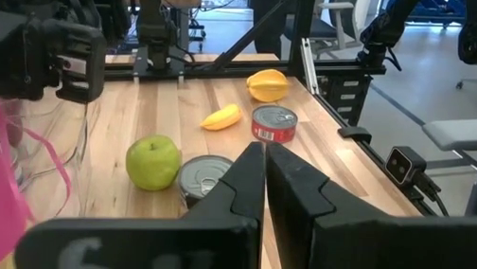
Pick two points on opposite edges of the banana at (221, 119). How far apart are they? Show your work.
Real size ≈ 7.7 cm
Opposite edges: (204, 128), (239, 110)
Apparent size = √((239 - 204)² + (128 - 110)²) = 39 px
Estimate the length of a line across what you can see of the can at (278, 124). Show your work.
Real size ≈ 7.6 cm
Opposite edges: (253, 121), (295, 126)
Apparent size = √((295 - 253)² + (126 - 121)²) = 42 px
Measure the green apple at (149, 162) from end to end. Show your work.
Real size ≈ 7.2 cm
Opposite edges: (126, 162), (181, 162)
Apparent size = 181 - 126 = 55 px
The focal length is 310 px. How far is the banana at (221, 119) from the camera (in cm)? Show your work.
Distance from the camera = focal length · real size / apparent size = 310 · 7.7 / 39 = 61.2 cm
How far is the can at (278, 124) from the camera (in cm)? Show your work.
Distance from the camera = focal length · real size / apparent size = 310 · 7.6 / 42 = 56.1 cm
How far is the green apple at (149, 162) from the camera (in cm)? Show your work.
Distance from the camera = focal length · real size / apparent size = 310 · 7.2 / 55 = 40.6 cm
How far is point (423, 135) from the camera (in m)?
2.122
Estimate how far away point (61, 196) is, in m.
0.410
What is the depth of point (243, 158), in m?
0.090
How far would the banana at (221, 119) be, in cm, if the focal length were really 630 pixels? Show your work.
Distance from the camera = focal length · real size / apparent size = 630 · 7.7 / 39 = 124.4 cm
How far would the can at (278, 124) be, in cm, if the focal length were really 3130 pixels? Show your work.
Distance from the camera = focal length · real size / apparent size = 3130 · 7.6 / 42 = 566.4 cm
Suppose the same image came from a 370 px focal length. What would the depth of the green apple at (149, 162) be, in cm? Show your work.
Distance from the camera = focal length · real size / apparent size = 370 · 7.2 / 55 = 48.4 cm
